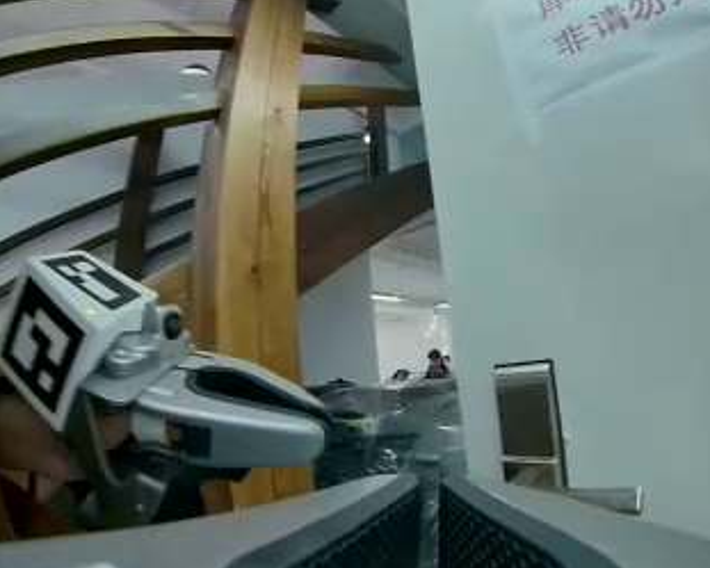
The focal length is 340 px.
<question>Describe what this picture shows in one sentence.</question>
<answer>A gripper's jaws point toward a partly open door beside a wooden post and railings, with another gripper-like device bearing a marker cube on the left and a person in the background.</answer>
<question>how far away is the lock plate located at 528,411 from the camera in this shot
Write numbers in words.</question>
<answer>thirty centimetres</answer>
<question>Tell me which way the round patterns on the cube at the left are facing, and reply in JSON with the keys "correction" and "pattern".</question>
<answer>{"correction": "The patterns on the cube are not round.", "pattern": "square black-and-white markers"}</answer>
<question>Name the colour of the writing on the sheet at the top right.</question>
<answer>The writing is red or pinkish.</answer>
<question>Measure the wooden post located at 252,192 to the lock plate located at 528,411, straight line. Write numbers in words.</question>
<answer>fifty-eight centimetres</answer>
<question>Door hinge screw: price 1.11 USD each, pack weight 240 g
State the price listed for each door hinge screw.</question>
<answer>Each door hinge screw is listed at 1.11 USD.</answer>
